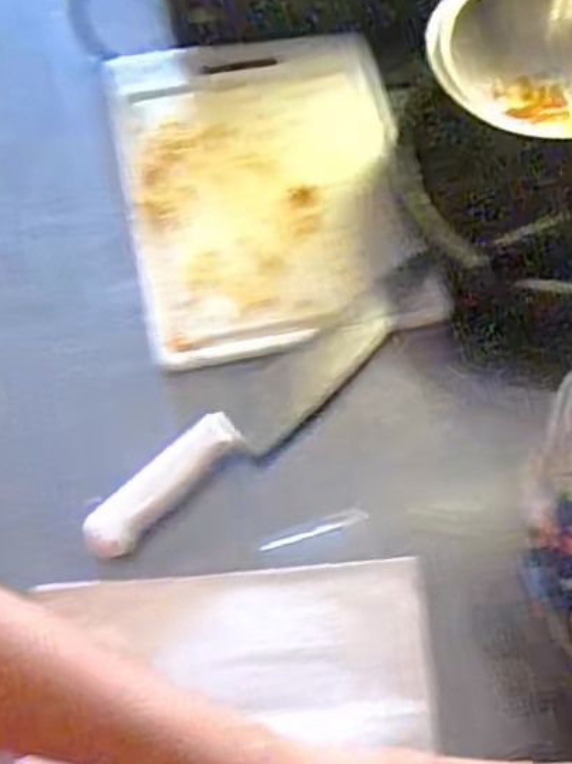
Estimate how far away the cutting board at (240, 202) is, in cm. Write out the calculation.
Opposite edges: (215, 46), (270, 355)
Physical size parallel to the image plane ≈ 28.3 cm
Size in pixels = √((270 - 215)² + (355 - 46)²) = 314 px
Focal length ≈ 840 px
Depth = focal length · physical size / size in pixels = 840 · 28.3 / 314 = 75.7 cm
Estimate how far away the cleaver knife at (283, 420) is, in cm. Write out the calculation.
Opposite edges: (88, 551), (441, 278)
Physical size parallel to the image plane ≈ 35.2 cm
Size in pixels = √((441 - 88)² + (551 - 278)²) = 446 px
Depth = focal length · physical size / size in pixels = 840 · 35.2 / 446 = 66.3 cm
